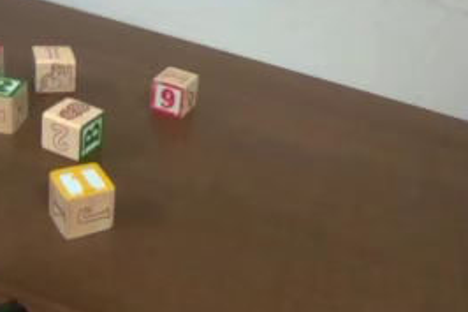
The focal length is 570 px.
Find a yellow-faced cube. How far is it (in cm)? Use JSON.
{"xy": [57, 73], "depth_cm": 46.9}
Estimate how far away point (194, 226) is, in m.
0.38
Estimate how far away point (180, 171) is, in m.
0.43
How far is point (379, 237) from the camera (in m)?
0.41
